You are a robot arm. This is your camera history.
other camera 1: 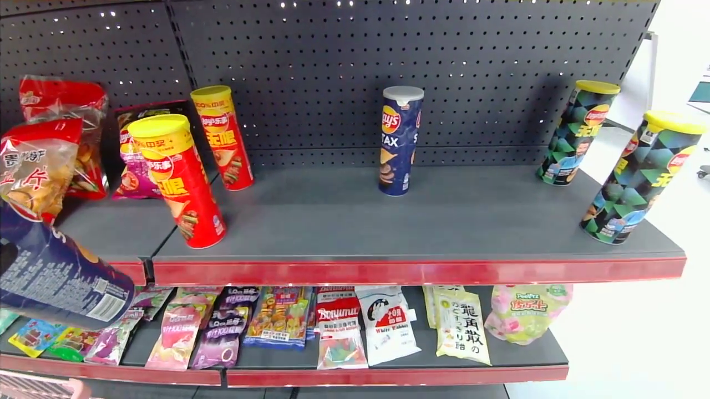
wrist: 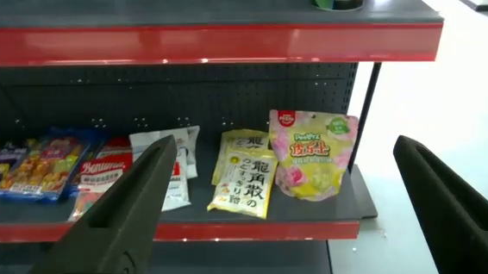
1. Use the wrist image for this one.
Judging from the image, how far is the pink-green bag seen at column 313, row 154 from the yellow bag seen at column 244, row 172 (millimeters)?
179
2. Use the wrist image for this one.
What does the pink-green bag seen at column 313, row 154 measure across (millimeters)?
150
